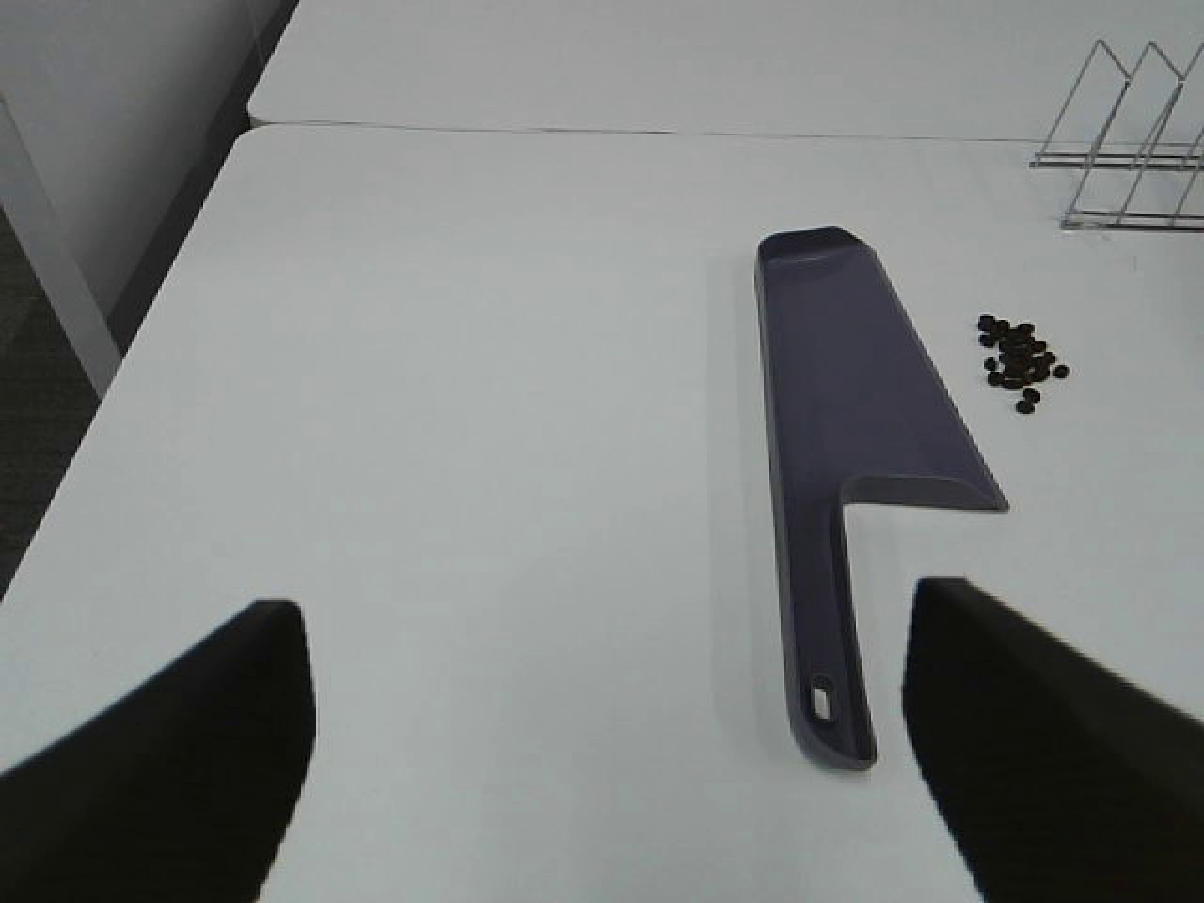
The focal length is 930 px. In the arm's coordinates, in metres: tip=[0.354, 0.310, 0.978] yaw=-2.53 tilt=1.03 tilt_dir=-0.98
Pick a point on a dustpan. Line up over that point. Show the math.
Dustpan: at (860, 396)
Where the gripper would land: below the image
Error right in the image: about 0.145 m
Error up in the image: about 0.247 m
Image right, in the arm's axes = (cos(yaw), sin(yaw)) = (cos(-2.53), sin(-2.53)) = (-0.819, -0.574)
Image up, in the arm's axes = (-sin(yaw), cos(yaw)) = (0.574, -0.819)
Move = error right * image right + error up * image up = 0.145 * (-0.819, -0.574) + 0.247 * (0.574, -0.819) = (0.023, -0.286) m
Goal = tip + move = (0.354, 0.310) + (0.023, -0.286) = (0.377, 0.024) m
Distance to move = sqrt(0.023^2 + (-0.286)^2) = 0.287 m
Lined up to begin with (within 0.02 m)? 0.287 >= 0.02, so no
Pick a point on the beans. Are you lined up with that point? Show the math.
Beans: at (1020, 360)
Where the gripper would land: below the image
Error right in the image: about 0.235 m
Error up in the image: about 0.274 m
Image right, in the arm's axes = (cos(yaw), sin(yaw)) = (cos(-2.53), sin(-2.53)) = (-0.819, -0.574)
Image up, in the arm's axes = (-sin(yaw), cos(yaw)) = (0.574, -0.819)
Move = error right * image right + error up * image up = 0.235 * (-0.819, -0.574) + 0.274 * (0.574, -0.819) = (-0.035, -0.359) m
Goal = tip + move = (0.354, 0.310) + (-0.035, -0.359) = (0.319, -0.049) m
Distance to move = sqrt((-0.035)^2 + (-0.359)^2) = 0.361 m
Lined up (within 0.02 m)? 0.361 >= 0.02, so no
